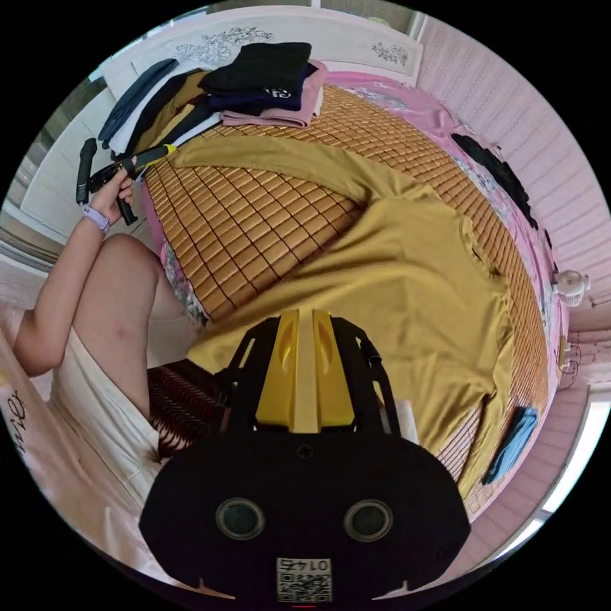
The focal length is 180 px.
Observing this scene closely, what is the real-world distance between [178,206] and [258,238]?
214 mm

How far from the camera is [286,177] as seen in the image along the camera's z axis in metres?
0.293

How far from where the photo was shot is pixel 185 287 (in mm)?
271

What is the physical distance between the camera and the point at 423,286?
283mm

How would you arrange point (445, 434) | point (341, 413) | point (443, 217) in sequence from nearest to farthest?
point (341, 413) → point (445, 434) → point (443, 217)

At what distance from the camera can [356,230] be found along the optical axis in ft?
0.904

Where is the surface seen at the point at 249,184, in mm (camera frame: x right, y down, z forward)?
(-113, -249, 289)

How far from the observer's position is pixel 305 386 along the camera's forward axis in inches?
9.82

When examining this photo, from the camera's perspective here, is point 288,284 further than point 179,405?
No

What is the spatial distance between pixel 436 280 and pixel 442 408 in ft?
0.828

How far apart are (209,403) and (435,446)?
22.09 inches

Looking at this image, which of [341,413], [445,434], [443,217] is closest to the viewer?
[341,413]

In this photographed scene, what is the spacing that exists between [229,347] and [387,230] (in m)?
0.338

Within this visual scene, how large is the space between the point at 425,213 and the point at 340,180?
0.200 metres

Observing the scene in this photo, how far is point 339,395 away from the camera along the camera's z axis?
0.065 metres

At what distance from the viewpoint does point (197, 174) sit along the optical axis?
291 mm

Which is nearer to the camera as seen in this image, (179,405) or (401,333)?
(401,333)

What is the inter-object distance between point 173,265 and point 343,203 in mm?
342

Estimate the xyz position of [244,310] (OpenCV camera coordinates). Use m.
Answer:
(-0.093, 0.000, 0.257)

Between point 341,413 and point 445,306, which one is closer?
point 341,413

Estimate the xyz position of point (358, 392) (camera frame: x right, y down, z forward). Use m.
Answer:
(0.021, 0.033, 0.066)

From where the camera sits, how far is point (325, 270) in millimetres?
268

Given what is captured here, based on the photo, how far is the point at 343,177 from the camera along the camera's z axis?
0.302 m
